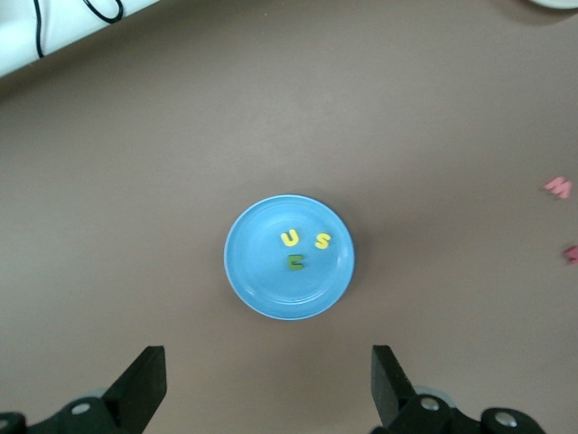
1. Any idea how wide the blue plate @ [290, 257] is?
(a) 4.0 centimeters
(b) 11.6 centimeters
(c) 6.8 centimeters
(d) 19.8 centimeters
(d) 19.8 centimeters
